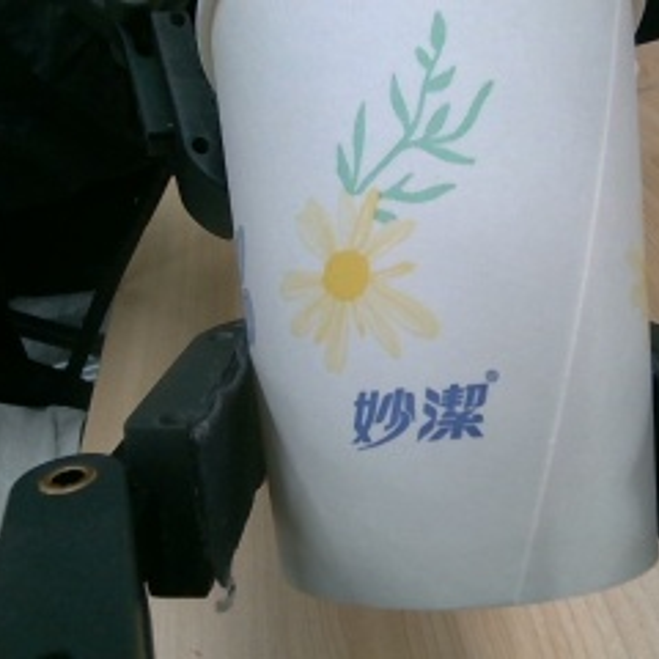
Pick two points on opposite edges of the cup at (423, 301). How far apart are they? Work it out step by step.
Physical size ≈ 5.1 cm
Opposite edges: (245, 307), (643, 295)
Size in pixels = sqrt((643 - 245)^2 + (307 - 295)^2) = 398 px
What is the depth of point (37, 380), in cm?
36.6
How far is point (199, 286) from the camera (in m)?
0.358
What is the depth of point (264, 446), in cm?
8.3
